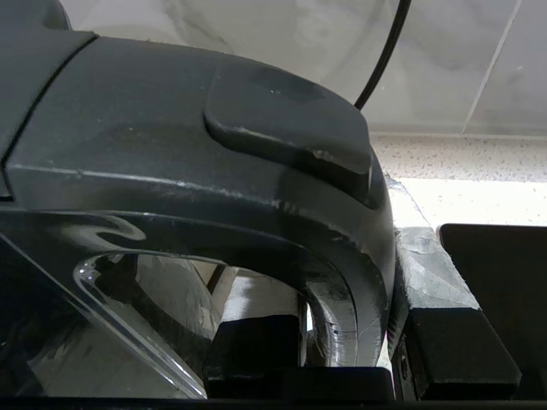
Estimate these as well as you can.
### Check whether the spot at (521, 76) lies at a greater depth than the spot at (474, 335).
Yep.

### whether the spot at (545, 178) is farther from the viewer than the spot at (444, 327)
Yep.

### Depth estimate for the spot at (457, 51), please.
256 millimeters.

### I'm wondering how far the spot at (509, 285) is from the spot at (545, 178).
124 millimeters.

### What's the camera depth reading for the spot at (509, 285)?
268 millimeters.

